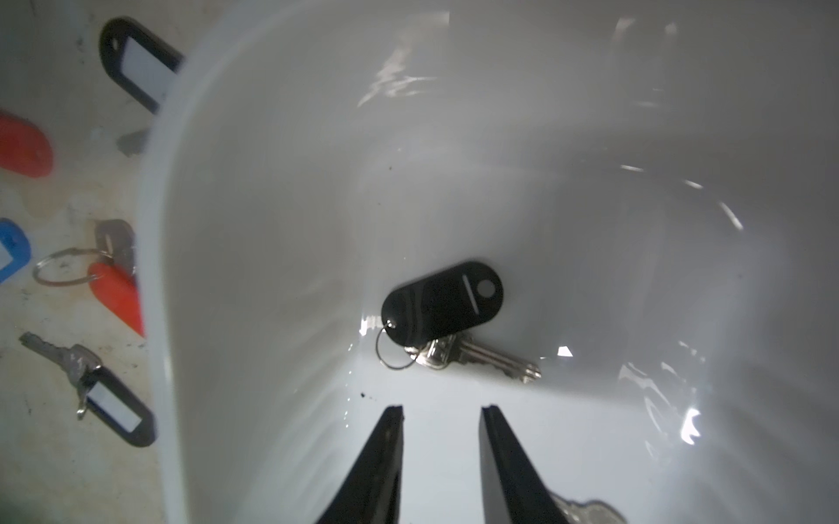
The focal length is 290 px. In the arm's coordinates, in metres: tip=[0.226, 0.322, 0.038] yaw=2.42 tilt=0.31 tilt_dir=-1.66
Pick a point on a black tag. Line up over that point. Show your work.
Black tag: pixel (442, 301)
Going straight down, the gripper lands at: (441, 378)
Gap right in the image ≈ 0.001 m
Gap up in the image ≈ 0.031 m
Image right, in the arm's axes = (cos(yaw), sin(yaw)) = (cos(2.42), sin(2.42)) = (-0.751, 0.661)
Image up, in the arm's axes = (-sin(yaw), cos(yaw)) = (-0.661, -0.751)
Move = gap right · image right + gap up · image up = 0.001 · (-0.751, 0.661) + 0.031 · (-0.661, -0.751) = (-0.021, -0.023) m
Target = tip + move = (0.226, 0.322) + (-0.021, -0.023) = (0.205, 0.299) m
Distance to move = √((-0.021)² + (-0.023)²) = 0.031 m
Lined up already (within 0.02 m)? 0.031 ≥ 0.02, so no
